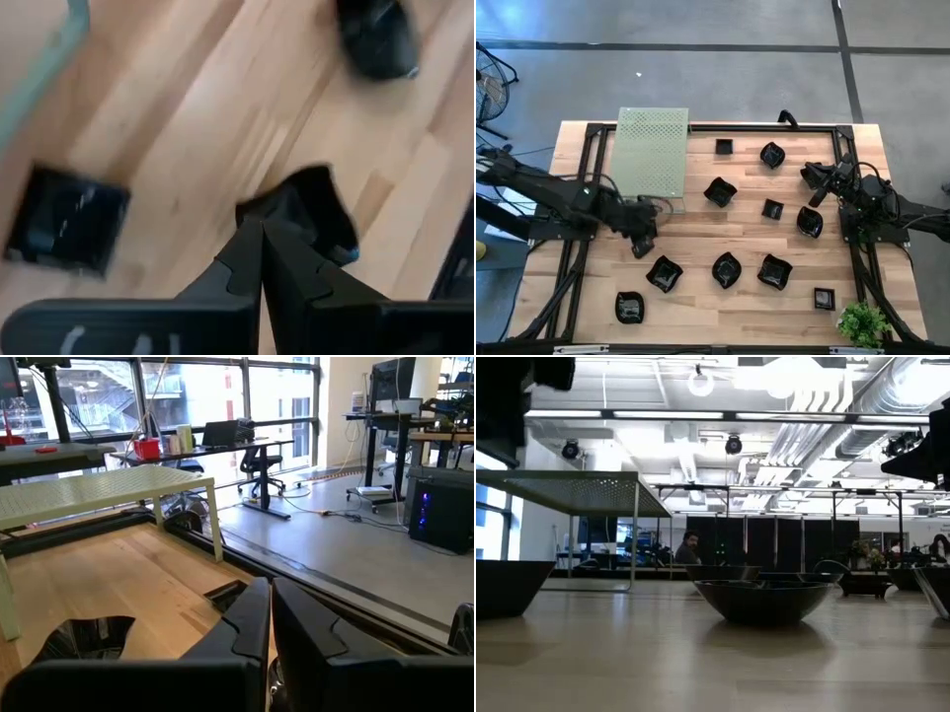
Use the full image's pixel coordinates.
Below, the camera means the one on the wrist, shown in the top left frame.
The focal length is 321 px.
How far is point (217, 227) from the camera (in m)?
0.250
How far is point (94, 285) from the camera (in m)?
0.219
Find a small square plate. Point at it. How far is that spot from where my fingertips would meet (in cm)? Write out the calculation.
Where the fingertips would meet: pixel (264, 235), depth ≈ 11.0 cm
Small square plate: pixel (65, 219), depth ≈ 20.1 cm
Forward = object depth - fingertip depth = 20.1 - 11.0 = 9.1 cm
Right of the fingertips ≈ -11.7 cm
Down from the fingertips ≈ 0.6 cm
Distance = √(forward² + right² + down²) = √(9.1² + (-11.7)² + 0.6²) = 14.8 cm
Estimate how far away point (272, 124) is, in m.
0.265
